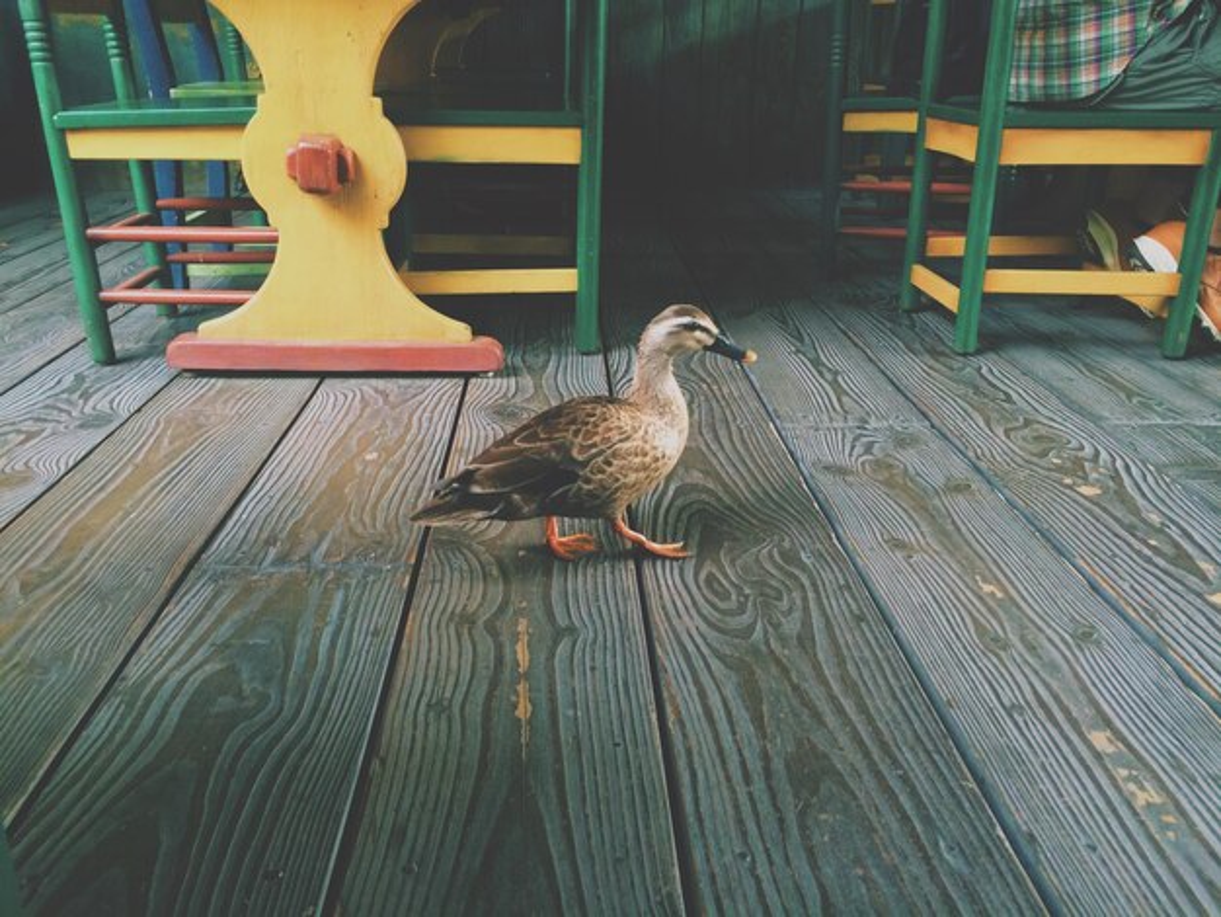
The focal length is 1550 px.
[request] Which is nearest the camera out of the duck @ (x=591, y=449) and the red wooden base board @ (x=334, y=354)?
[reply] the duck
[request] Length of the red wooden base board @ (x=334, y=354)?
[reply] 54.3 cm
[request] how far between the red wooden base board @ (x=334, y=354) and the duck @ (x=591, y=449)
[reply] 78.4 cm
